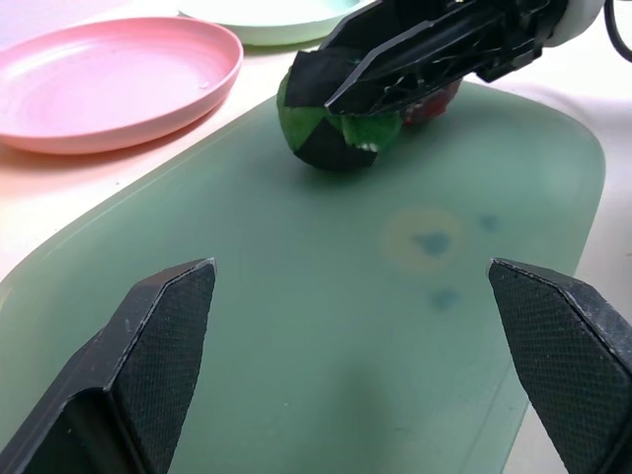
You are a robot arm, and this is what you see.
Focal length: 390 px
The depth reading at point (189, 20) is 0.343 m.
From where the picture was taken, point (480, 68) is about 0.173 m away.
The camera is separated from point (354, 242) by 0.185 m.
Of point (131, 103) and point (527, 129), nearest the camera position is point (527, 129).
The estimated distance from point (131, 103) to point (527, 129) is 0.279 m.
